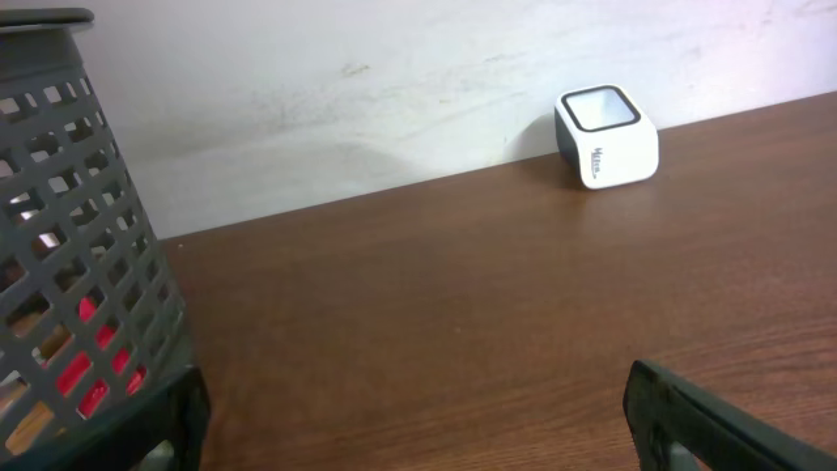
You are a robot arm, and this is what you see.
Fingertips to the grey basket located at x=83, y=261, what's the distance, in mm?
Answer: That's about 269 millimetres.
